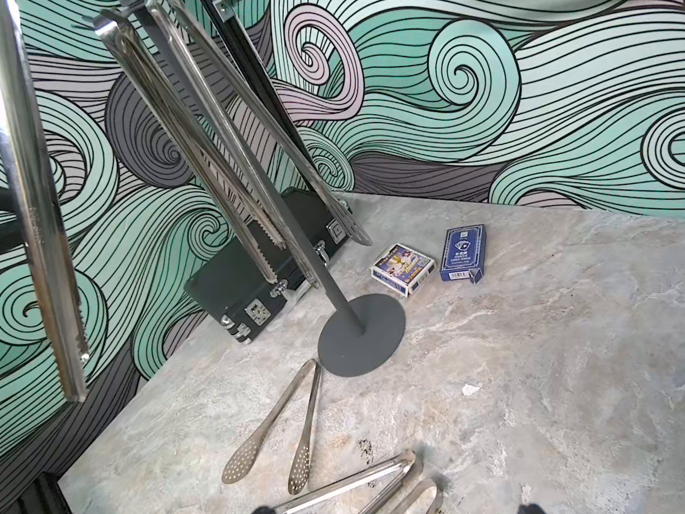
1. What's the z-distance of the blue box seen at (465, 241) from the camera? [millimetres] Just the number.
593
2. open gripper how much for the blue box seen at (465, 241)? [millimetres] Just the number.
63
